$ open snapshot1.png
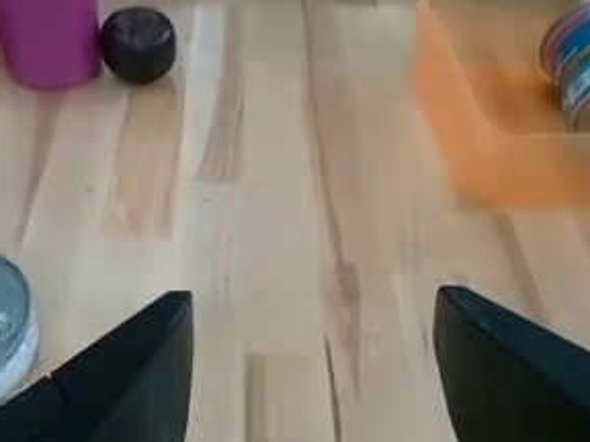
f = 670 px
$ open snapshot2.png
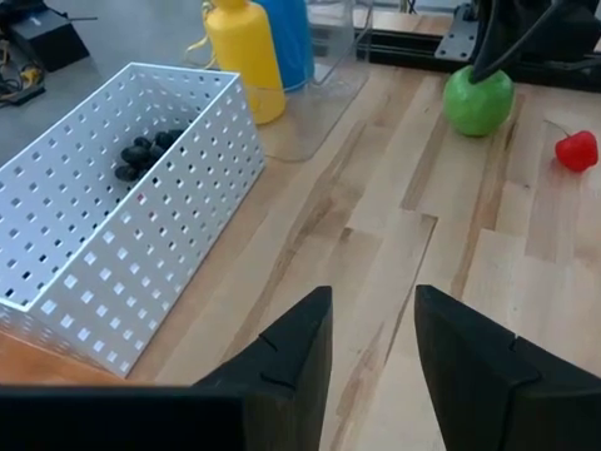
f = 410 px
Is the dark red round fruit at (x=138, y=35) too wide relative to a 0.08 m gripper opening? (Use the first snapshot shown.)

nope

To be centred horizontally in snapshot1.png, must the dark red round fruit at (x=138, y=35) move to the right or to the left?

right

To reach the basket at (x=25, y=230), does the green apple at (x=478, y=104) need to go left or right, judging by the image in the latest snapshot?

left

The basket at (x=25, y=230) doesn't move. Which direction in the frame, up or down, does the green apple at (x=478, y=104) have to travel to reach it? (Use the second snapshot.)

down

